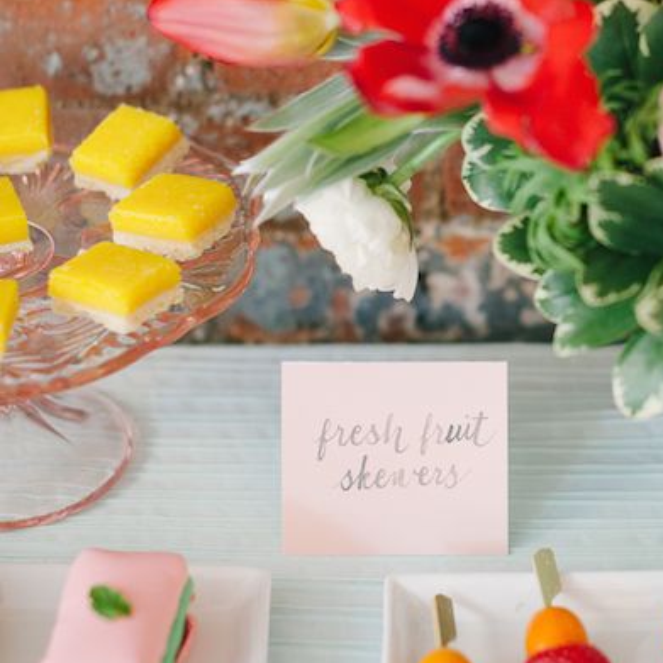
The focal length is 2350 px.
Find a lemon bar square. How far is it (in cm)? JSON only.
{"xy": [116, 285], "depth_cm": 103.2}
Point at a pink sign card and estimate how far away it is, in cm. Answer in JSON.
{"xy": [394, 458], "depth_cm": 106.5}
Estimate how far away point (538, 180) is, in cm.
93.2
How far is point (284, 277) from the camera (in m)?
1.276
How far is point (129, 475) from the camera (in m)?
1.132
